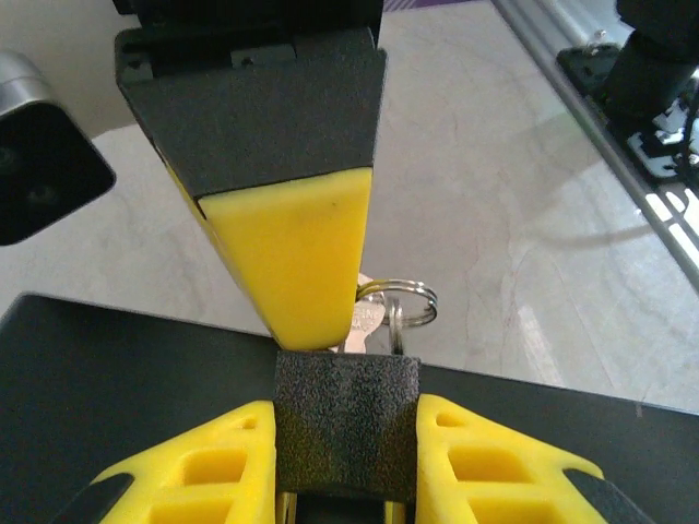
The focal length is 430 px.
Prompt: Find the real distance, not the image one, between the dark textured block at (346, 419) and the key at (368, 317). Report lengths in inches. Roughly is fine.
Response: 1

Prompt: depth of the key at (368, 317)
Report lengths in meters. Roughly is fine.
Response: 0.11

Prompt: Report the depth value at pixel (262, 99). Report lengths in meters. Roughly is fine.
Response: 0.09

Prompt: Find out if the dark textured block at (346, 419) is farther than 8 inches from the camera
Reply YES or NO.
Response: NO

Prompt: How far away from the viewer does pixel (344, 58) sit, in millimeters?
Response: 93

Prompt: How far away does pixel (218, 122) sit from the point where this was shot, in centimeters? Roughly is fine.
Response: 8

